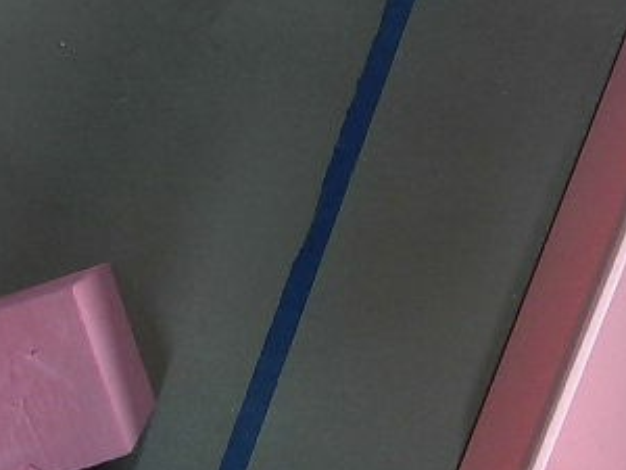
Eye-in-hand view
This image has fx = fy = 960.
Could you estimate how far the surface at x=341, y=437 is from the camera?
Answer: around 38.5 cm
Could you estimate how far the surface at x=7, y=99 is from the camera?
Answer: around 37.3 cm
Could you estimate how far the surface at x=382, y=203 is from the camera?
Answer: around 37.7 cm
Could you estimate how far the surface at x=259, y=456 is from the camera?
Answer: around 38.5 cm
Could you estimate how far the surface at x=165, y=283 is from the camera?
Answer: around 38.0 cm
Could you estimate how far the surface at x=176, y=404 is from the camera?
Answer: around 38.3 cm
